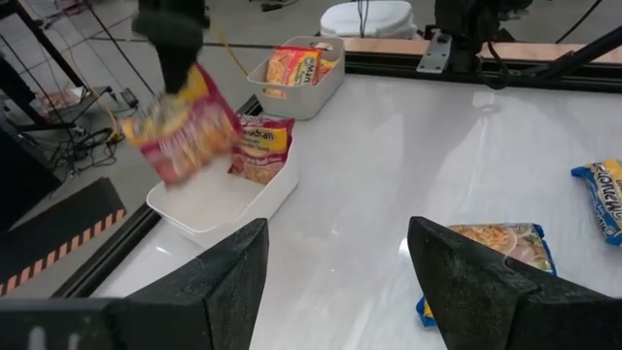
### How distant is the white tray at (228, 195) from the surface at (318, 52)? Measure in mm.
321 millimeters.

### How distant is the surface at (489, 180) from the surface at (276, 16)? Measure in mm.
3568 millimeters.

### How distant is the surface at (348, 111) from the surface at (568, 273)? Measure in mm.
417 millimeters.

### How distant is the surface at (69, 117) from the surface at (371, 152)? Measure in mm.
2855 millimeters.

